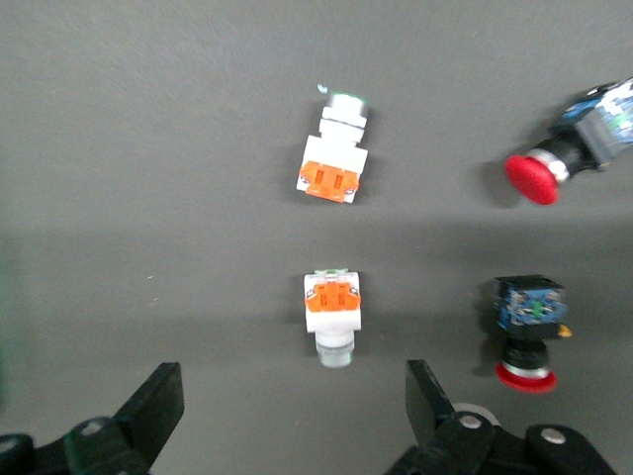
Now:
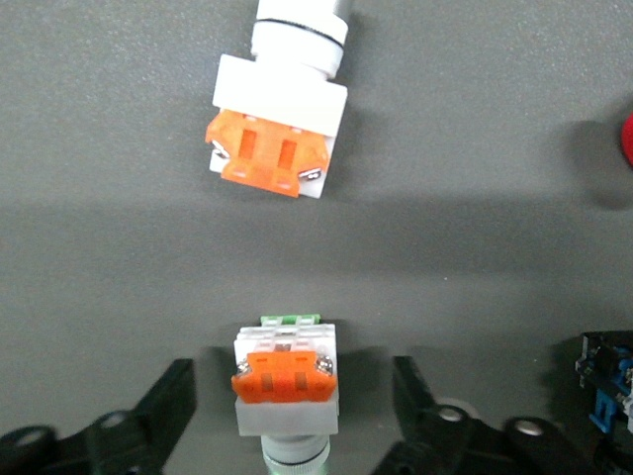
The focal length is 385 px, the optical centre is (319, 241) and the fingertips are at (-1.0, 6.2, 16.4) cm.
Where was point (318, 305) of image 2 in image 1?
[347, 262]
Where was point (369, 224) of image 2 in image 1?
[376, 217]
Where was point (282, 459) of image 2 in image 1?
[329, 346]
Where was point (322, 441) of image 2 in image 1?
[351, 336]
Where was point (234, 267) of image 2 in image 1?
[302, 240]
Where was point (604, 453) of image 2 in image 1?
[508, 345]
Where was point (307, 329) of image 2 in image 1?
[342, 274]
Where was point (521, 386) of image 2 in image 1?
[462, 310]
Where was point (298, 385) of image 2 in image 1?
[340, 301]
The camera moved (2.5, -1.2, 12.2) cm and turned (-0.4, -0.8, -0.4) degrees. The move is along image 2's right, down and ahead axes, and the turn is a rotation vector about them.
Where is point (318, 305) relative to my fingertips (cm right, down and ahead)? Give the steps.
Same point in image 1: (347, 262)
Lens distortion: small
Corrected for the turn = (347, 262) rotated by (0.4, 0.8, 0.4) degrees = (352, 260)
Disparity in y = 260 - 305 = -45 px
Pixels from centre = 260 - 241 = 19 px
Depth = (focal length × move down - pixels from centre × move ahead) / disparity = (385 × (-1.2) - 19 × 12.2) / (-45) = (-462 - 231.8) / (-45) = -693.8 / (-45) = 15.4 cm
Right of the camera = (x - centre x) × depth / focal length = (318 - 319) × 15.4 / 385 = 0.0 cm
Down from the camera = (y - centre y) × depth / focal length = (305 - 241) × 15.4 / 385 = 2.6 cm
From the fingertips = (right, down, depth) - fingertips = (0.0, 2.6, 15.4) - (-1.0, 6.2, 16.4) = (1.0, -3.6, -1.0) cm
Between the fingers? no
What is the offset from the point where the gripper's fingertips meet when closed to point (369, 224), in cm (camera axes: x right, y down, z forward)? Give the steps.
Same point in image 1: (376, 217)
Lens distortion: small
Corrected for the turn = (376, 217) rotated by (0.4, 0.8, 0.4) degrees = (382, 215)
Disparity in x = 382 - 369 = 13 px
Pixels from centre = 382 - 319 = 63 px
Depth = (focal length × move right - pixels from centre × move ahead) / disparity = (385 × 2.5 - 63 × 12.2) / 13 = (962.5 - 768.6) / 13 = 193.9 / 13 = 14.9 cm
Right of the camera = (x - centre x) × depth / focal length = (369 - 319) × 14.9 / 385 = 1.9 cm
Down from the camera = (y - centre y) × depth / focal length = (224 - 241) × 14.9 / 385 = -0.7 cm
From the fingertips = (right, down, depth) - fingertips = (1.9, -0.7, 14.9) - (-1.0, 6.2, 16.4) = (2.9, -6.9, -1.5) cm
Between the fingers? no
